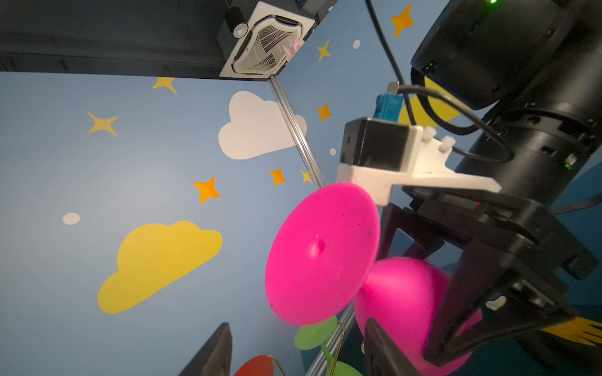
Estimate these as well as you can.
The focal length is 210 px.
* **depth reading for the spot at (x=250, y=329):** 537 millimeters
* **farthest of the spot at (x=414, y=172) and the spot at (x=202, y=140):** The spot at (x=202, y=140)
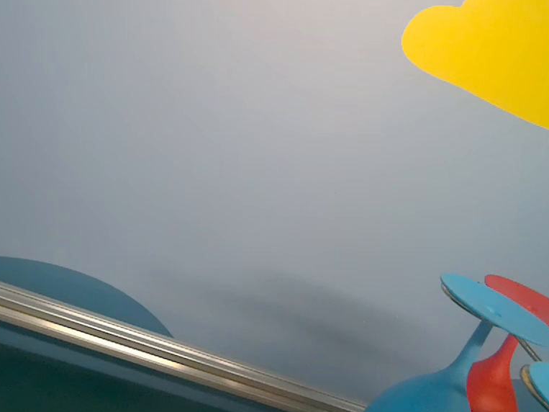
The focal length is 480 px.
* **depth reading for the spot at (x=538, y=45):** 587 millimeters
* **farthest of the spot at (x=473, y=295) and the spot at (x=471, y=179):** The spot at (x=471, y=179)
